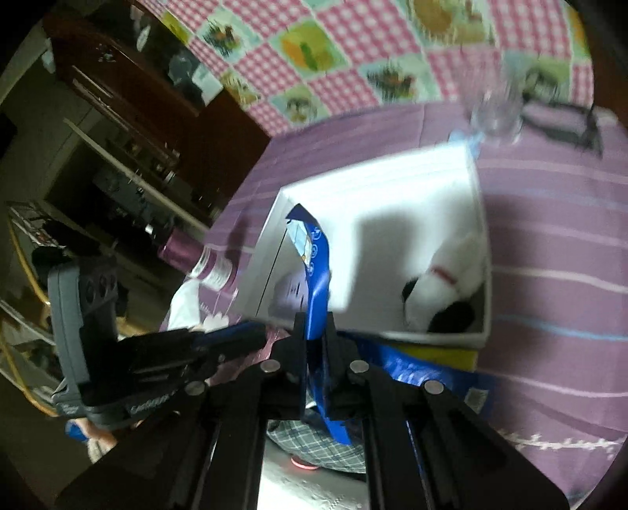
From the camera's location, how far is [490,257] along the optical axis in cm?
16.5

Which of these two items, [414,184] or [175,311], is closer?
[414,184]

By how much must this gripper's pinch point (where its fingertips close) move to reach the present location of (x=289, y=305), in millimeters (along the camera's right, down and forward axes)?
(-24, 12, 122)

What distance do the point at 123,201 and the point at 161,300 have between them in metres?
1.655

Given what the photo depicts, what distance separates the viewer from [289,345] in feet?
0.301

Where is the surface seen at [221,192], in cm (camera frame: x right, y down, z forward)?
(-52.1, -38.7, 130.1)

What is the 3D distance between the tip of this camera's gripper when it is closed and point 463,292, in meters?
0.099

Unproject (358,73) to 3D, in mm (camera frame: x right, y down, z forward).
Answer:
(82, -326, 325)

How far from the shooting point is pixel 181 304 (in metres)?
0.437

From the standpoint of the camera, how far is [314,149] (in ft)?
1.516

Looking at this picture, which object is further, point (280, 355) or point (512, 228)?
point (512, 228)

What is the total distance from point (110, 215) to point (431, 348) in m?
3.618

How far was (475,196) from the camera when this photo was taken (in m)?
0.173

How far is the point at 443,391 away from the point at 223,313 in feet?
1.161

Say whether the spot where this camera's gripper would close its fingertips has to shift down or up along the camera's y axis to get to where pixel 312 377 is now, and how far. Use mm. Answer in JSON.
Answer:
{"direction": "down", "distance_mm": 18}

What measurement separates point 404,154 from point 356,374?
0.245 metres

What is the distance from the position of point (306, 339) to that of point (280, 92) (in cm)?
53.6

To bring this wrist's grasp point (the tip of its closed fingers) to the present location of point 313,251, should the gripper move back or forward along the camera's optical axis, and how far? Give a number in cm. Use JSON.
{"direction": "back", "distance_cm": 3.8}

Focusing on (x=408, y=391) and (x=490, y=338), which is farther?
(x=490, y=338)

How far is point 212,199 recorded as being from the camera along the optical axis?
1.488 m

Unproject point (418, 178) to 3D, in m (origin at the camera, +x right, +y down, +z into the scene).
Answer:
(0.127, -0.095, 0.254)

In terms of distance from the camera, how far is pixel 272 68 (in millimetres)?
375

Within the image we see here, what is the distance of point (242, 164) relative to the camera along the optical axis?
90.3 centimetres

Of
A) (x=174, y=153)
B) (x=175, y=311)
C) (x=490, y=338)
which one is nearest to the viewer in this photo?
(x=490, y=338)

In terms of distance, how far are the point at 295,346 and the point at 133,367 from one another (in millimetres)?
119

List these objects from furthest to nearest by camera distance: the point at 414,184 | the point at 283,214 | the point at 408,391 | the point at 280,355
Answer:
1. the point at 283,214
2. the point at 414,184
3. the point at 280,355
4. the point at 408,391

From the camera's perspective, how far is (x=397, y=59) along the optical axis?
0.264 metres
